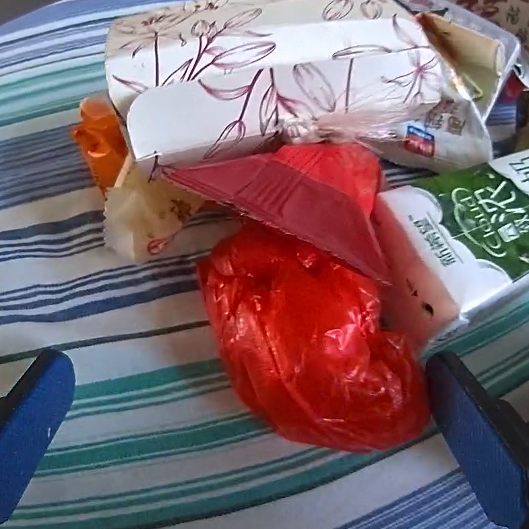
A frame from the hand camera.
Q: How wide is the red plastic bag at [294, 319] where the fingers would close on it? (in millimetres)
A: About 42 mm.
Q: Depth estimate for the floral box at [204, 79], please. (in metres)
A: About 0.107 m.
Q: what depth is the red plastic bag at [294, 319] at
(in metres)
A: About 0.097 m.
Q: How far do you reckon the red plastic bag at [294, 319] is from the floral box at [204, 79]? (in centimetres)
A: About 6.7 cm.
